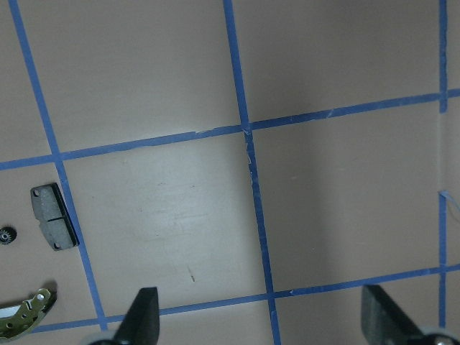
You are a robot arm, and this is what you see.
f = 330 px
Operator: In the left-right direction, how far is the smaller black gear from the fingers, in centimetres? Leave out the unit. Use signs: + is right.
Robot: -30.6
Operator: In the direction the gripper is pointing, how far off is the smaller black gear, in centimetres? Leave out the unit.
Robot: 26.7
